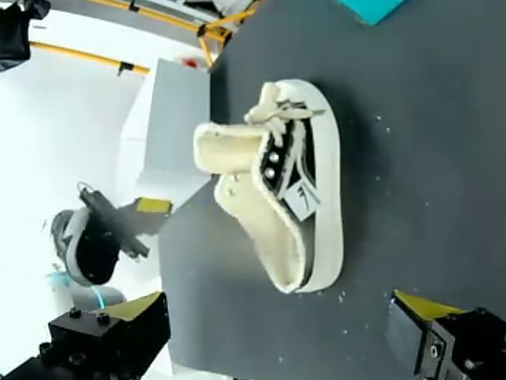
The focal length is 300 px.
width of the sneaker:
134 millimeters
